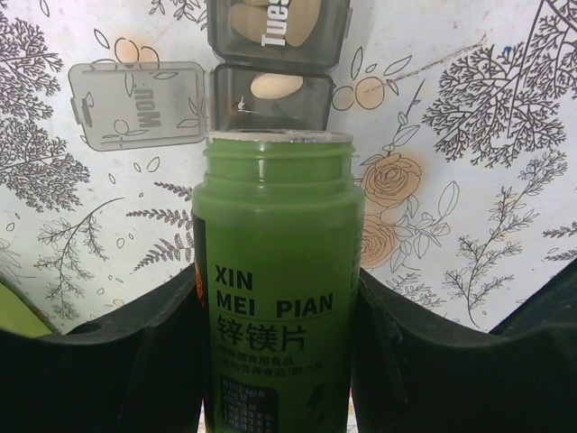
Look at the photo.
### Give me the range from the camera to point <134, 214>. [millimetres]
It's 179 mm away.

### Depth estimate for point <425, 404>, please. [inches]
About 2.4 in.

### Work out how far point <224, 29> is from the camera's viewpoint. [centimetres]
Somewhere near 10.3 cm.

